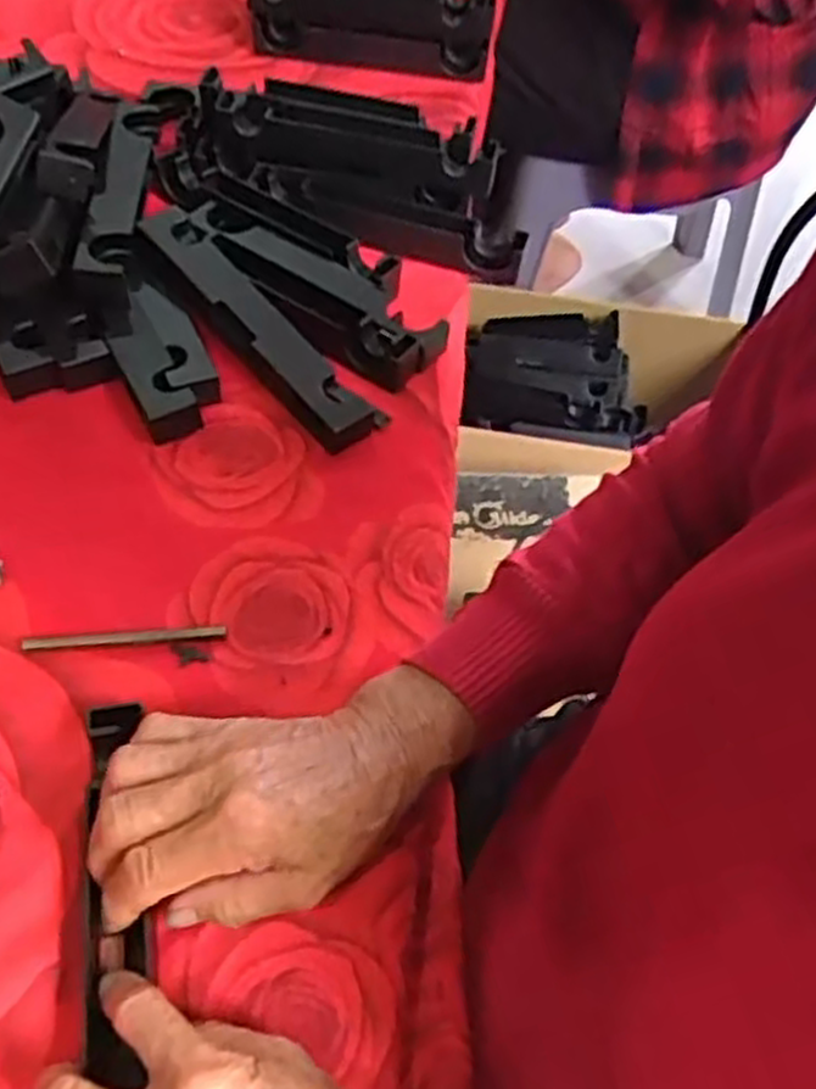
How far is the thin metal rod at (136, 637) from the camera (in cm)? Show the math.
Edges: (19, 645), (227, 632)
True span ≈ 10.2 cm
Apparent span = √((227 - 19)² + (645 - 632)²) = 208 px
Focal length ≈ 960 px
Depth = focal length × true span / apparent span = 960 × 10.2 / 208 = 47.1 cm
